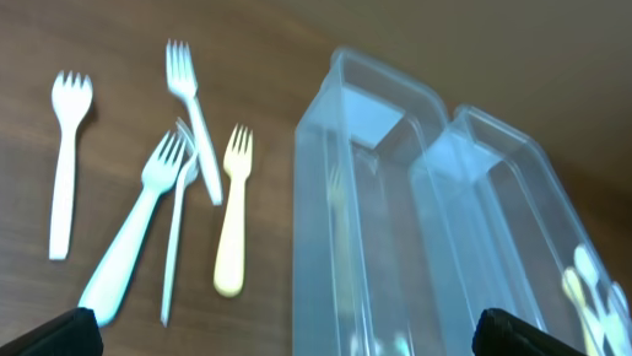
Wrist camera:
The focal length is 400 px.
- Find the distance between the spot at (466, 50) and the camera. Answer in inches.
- 25.7 in
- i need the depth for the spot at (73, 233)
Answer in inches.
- 9.7 in
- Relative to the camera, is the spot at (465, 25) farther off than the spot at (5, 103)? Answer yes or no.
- yes
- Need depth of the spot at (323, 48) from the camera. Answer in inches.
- 22.9 in
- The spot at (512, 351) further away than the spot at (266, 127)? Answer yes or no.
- no
